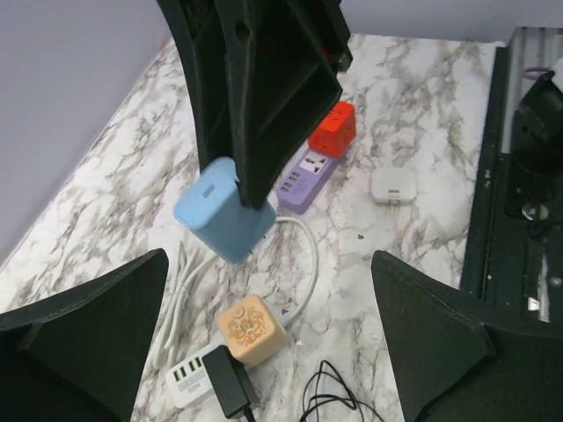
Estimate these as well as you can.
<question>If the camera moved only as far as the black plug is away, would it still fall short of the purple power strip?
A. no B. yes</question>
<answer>B</answer>
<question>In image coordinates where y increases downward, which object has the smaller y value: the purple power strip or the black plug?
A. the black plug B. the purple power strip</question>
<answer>B</answer>
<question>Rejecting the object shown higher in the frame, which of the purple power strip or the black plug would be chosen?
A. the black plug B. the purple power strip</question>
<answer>A</answer>
